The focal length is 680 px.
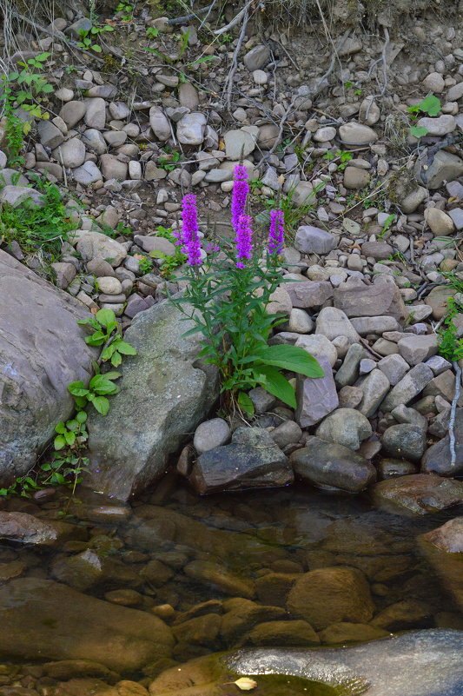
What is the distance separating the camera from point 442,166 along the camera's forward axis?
6.21 m

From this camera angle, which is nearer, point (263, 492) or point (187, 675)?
point (187, 675)

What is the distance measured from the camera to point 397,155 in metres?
6.41

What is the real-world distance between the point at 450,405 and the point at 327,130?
10.3 ft

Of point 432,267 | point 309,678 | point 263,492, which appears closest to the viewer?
point 309,678

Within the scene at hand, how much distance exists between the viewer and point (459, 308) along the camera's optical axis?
5262 mm

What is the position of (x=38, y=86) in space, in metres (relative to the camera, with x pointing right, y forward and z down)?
(-1.70, 5.95, -2.30)

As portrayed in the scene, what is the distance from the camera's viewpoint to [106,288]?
5062mm

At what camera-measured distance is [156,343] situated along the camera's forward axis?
183 inches

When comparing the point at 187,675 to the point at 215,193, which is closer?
the point at 187,675

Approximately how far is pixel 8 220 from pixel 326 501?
310cm

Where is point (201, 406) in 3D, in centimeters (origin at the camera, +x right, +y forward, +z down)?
(-19, 446, 38)

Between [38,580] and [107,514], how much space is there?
2.09 feet

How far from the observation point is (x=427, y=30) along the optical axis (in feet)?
22.4

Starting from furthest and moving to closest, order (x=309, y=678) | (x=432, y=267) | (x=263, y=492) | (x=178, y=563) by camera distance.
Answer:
(x=432, y=267)
(x=263, y=492)
(x=178, y=563)
(x=309, y=678)

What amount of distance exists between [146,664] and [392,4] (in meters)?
6.38

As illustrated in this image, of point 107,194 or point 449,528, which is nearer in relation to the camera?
point 449,528

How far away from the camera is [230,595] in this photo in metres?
3.36

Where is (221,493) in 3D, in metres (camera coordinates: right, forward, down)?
(-0.06, 4.23, 0.91)

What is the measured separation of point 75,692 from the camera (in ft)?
8.99

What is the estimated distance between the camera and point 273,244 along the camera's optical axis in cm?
403

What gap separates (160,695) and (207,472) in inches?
62.6

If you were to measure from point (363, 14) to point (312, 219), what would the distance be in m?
2.30
